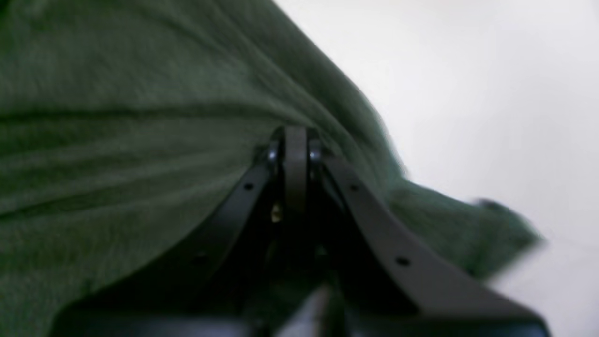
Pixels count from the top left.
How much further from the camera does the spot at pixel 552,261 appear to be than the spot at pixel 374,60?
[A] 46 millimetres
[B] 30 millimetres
A

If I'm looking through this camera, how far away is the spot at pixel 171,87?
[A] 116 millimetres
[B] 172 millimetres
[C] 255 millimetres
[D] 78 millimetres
A

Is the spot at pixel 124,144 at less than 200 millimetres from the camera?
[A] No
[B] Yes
B

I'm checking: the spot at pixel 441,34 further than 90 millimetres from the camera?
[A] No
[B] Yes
B

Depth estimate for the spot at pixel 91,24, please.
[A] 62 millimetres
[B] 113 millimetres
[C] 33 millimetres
B

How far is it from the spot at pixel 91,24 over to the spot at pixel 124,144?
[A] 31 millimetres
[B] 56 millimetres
B

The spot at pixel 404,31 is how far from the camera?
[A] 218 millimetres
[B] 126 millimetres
B

